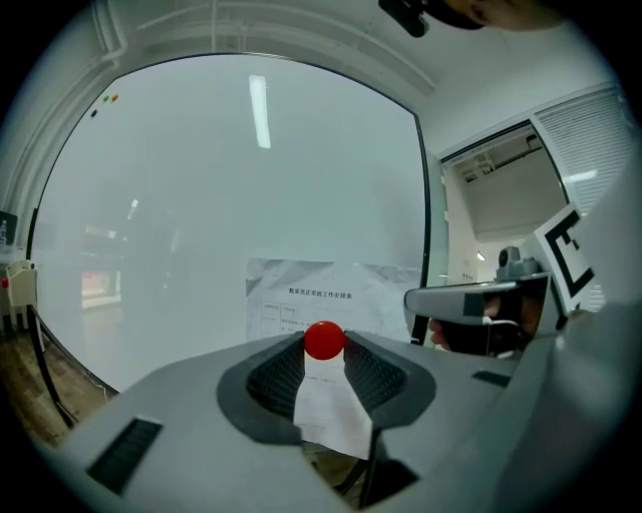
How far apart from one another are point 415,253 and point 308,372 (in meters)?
0.297

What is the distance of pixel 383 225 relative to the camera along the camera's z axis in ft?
0.843

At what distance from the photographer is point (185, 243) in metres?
0.162

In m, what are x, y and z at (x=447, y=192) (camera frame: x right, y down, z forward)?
(1.031, -0.517, 0.973)

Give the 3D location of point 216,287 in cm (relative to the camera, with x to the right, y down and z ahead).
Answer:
(-13.8, 4.1, 17.4)

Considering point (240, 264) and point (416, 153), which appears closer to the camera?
point (240, 264)

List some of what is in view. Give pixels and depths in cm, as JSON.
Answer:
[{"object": "creased sheet", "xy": [321, 297], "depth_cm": 21.7}, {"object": "red magnet", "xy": [325, 340], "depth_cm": 10.2}]

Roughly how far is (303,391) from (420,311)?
227 millimetres

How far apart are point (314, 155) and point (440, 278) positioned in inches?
43.05

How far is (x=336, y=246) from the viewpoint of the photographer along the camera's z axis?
227 mm

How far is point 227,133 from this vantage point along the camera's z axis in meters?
0.180

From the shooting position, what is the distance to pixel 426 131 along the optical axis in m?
1.046

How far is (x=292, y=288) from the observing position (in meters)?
0.205

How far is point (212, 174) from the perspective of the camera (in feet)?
0.572

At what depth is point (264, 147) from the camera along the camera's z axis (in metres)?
0.198

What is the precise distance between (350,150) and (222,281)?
30.0 cm

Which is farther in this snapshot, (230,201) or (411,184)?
(411,184)

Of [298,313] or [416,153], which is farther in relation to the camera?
[416,153]
